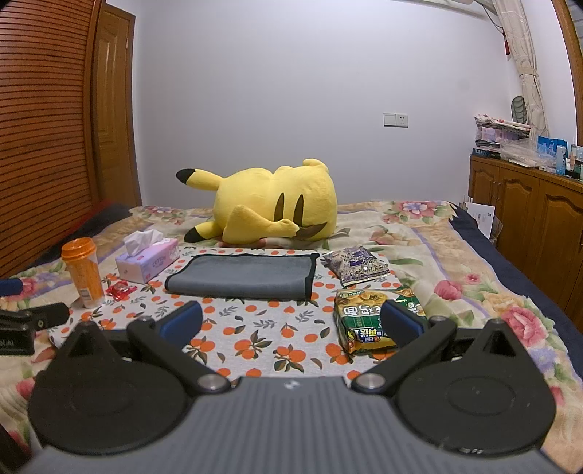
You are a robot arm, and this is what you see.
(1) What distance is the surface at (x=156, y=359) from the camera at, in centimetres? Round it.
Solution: 6cm
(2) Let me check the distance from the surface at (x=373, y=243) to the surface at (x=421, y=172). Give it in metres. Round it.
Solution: 1.24m
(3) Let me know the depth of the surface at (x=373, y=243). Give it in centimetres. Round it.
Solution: 78cm
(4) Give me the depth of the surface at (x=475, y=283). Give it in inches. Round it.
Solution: 21in
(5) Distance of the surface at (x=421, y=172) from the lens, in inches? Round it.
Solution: 67in
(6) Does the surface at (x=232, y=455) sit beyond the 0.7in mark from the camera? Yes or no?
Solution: yes
